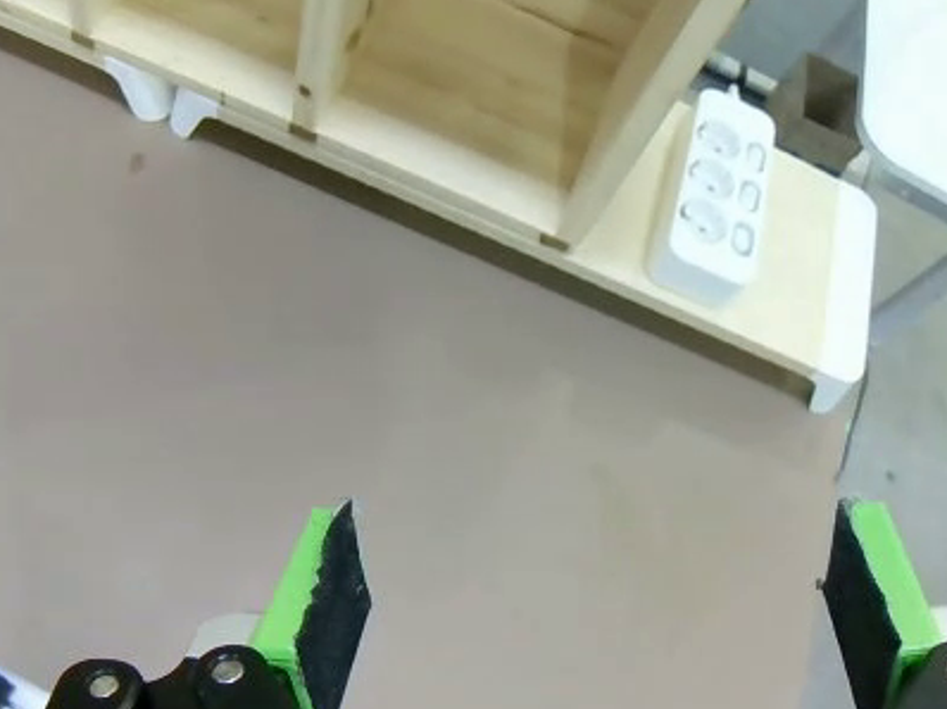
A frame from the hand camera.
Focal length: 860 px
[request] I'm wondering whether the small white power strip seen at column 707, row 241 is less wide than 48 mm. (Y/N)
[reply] N.
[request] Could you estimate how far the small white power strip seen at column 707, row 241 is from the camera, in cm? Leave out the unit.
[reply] 60.1
